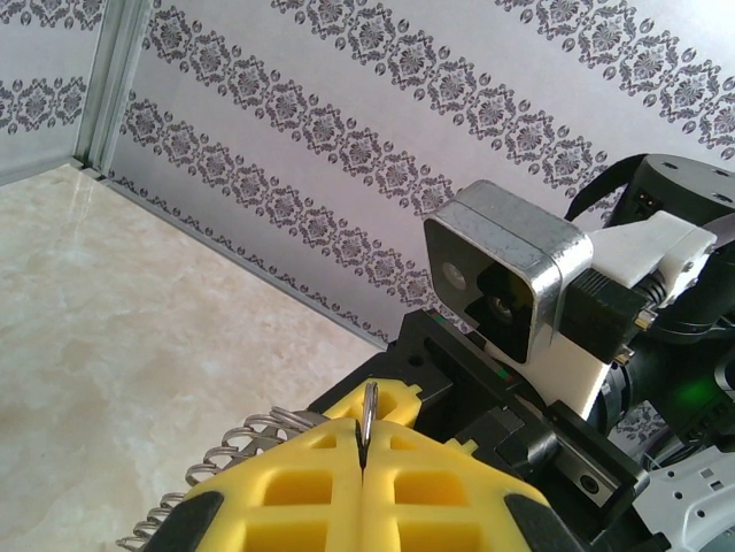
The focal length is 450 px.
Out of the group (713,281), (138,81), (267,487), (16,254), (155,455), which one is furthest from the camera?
(138,81)

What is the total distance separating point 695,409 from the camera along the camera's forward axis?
213 mm

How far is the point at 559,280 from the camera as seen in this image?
0.114 meters

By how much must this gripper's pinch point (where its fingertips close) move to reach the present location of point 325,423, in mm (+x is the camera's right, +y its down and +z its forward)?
(-7, -6, -6)

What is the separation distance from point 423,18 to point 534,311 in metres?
0.532

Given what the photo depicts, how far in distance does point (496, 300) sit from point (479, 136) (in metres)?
0.510

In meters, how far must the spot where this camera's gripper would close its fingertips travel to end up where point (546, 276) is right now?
0.060

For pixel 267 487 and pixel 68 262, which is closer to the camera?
pixel 267 487

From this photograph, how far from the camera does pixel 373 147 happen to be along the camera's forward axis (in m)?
0.621

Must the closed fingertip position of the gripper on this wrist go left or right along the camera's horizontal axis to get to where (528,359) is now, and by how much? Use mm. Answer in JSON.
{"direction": "right", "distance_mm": 51}

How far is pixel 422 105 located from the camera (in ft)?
1.917

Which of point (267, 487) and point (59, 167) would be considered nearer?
point (267, 487)

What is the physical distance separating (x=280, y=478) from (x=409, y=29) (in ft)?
1.930

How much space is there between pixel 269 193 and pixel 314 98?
0.156 metres

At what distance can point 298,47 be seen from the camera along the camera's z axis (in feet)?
1.907

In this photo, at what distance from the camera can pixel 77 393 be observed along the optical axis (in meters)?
0.385

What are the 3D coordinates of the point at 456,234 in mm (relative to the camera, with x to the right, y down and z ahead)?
(27, -13, 125)

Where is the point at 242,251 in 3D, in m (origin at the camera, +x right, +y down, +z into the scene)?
(-0.189, -0.046, 0.733)

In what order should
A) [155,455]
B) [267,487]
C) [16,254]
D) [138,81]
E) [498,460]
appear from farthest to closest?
[138,81] > [16,254] > [155,455] > [498,460] > [267,487]

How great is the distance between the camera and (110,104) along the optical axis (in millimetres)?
645

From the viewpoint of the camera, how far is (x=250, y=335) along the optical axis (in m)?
0.547

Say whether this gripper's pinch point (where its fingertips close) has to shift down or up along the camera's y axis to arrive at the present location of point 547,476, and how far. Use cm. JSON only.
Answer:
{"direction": "down", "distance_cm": 3.3}

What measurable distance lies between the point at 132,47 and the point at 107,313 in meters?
0.382

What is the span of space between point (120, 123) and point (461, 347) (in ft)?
2.263

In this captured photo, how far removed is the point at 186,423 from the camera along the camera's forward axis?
416 millimetres

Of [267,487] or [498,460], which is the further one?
[498,460]

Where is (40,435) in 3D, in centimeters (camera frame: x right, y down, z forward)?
(-24.7, 12.0, 34.6)
